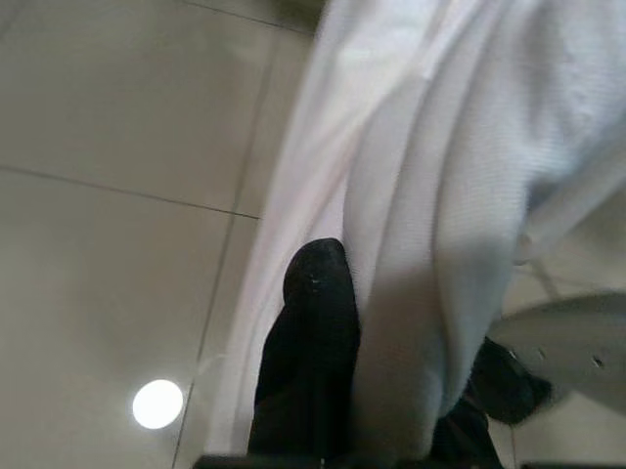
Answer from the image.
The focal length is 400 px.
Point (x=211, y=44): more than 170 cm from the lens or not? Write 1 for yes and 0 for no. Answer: 0
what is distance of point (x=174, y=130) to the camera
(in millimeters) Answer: 835 mm.
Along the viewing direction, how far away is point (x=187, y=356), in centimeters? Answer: 66.0 cm.
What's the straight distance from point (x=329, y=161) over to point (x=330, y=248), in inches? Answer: 2.3 in.
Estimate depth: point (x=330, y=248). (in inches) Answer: 3.2 in.
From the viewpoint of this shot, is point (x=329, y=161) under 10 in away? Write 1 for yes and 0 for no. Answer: 1
